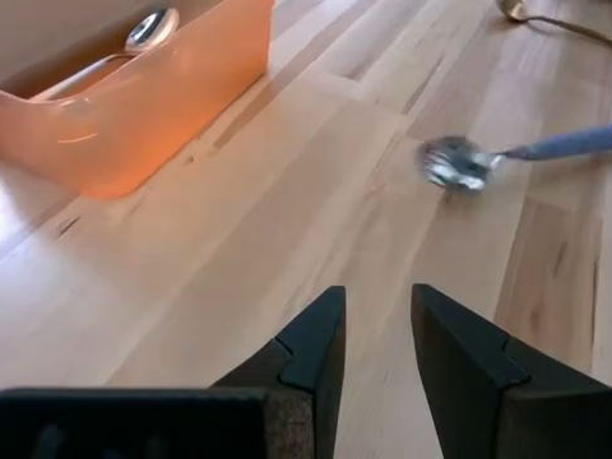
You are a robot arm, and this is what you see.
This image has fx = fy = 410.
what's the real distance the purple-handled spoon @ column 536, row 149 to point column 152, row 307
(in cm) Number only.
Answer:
23.7
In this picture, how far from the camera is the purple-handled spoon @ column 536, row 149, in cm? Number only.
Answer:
24.7
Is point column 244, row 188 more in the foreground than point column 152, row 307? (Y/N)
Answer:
N
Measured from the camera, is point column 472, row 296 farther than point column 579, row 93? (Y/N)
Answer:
N
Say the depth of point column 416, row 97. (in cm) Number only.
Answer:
29.5
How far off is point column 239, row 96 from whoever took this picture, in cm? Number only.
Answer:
29.8
